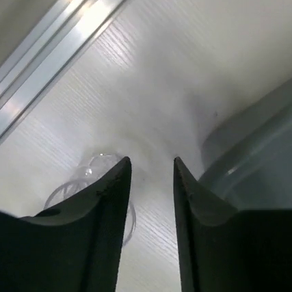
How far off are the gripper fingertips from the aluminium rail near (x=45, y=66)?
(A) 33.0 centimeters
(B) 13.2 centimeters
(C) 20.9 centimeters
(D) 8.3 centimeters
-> (C)
